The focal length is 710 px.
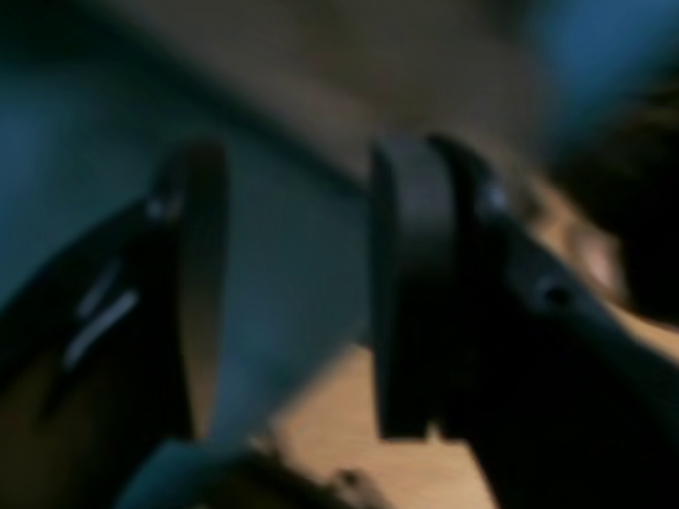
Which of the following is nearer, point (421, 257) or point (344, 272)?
point (421, 257)

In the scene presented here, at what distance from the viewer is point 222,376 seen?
0.673 ft

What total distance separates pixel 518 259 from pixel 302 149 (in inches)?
5.61

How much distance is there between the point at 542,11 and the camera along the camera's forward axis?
0.25 m

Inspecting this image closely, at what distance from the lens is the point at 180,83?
21.0 centimetres

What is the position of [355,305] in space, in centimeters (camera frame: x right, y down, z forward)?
(0.5, 1.6, 22.1)

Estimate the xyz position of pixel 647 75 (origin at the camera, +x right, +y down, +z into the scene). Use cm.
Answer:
(11.5, -6.7, 26.6)

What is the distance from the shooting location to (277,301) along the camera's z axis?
0.21m

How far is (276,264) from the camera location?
0.21 m

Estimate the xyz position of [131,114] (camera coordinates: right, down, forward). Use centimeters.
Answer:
(-6.1, -4.1, 20.4)

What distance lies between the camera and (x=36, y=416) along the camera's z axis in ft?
0.23

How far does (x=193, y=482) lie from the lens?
20.5 cm

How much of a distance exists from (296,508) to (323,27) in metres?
0.21

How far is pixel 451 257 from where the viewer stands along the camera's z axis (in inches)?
3.55

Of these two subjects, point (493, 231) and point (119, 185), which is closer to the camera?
point (493, 231)

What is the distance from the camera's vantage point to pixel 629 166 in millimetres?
1083

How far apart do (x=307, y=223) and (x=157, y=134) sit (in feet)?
0.17

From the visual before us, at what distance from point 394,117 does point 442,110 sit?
19 millimetres

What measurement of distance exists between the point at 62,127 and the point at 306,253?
7.9cm

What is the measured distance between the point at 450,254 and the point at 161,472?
0.14m
